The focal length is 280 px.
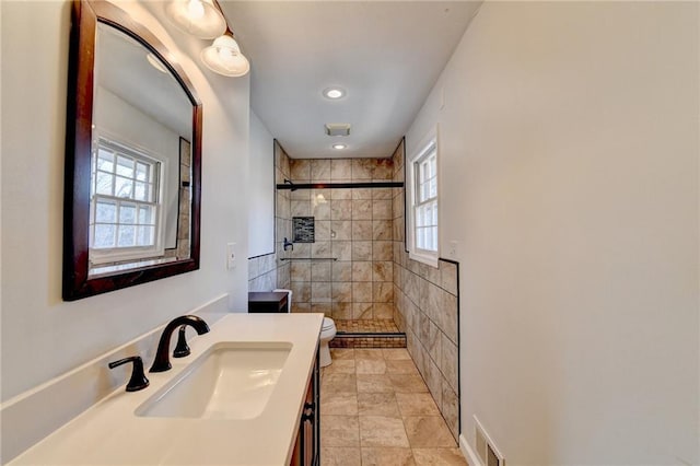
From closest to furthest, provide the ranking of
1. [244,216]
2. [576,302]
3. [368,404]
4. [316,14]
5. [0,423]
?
[0,423], [576,302], [316,14], [244,216], [368,404]

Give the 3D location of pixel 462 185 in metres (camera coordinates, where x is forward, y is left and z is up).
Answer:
(1.63, -0.66, 0.28)

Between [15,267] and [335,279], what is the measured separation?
351cm

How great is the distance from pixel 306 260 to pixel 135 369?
3.22 m

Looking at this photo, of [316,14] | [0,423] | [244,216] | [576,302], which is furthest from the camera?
[244,216]

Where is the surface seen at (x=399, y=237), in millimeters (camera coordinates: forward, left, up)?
(3473, -621, -61)

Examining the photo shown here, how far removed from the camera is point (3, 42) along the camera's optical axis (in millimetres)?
524

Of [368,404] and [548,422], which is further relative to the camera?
[368,404]

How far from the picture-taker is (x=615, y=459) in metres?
0.72

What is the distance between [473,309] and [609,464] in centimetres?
80

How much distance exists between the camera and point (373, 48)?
1.67 metres

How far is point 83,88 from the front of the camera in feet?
2.17

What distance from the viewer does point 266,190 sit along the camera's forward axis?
9.52 ft

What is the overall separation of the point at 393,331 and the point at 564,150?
2.98 m

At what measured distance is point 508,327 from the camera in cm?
119

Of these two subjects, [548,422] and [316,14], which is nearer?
[548,422]

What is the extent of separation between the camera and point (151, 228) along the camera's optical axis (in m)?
0.95

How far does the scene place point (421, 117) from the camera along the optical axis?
247cm

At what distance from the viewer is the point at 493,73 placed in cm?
129

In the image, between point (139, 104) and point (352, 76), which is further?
point (352, 76)

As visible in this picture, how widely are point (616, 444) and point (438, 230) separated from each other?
144 cm

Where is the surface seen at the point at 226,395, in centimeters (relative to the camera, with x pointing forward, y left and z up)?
(101, 45, -59)

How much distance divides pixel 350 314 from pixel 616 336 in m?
3.43
